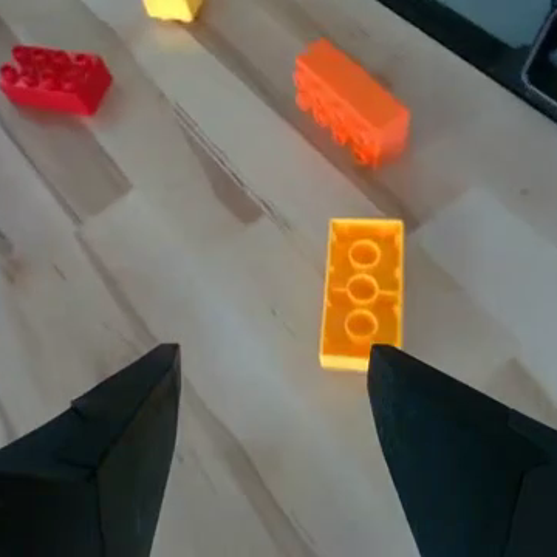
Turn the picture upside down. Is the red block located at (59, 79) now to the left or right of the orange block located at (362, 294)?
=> right
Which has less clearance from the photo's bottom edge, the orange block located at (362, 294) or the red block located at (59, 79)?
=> the orange block
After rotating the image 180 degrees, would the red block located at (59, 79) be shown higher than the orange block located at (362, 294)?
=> no
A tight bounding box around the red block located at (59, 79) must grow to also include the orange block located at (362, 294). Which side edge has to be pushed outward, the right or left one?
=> right
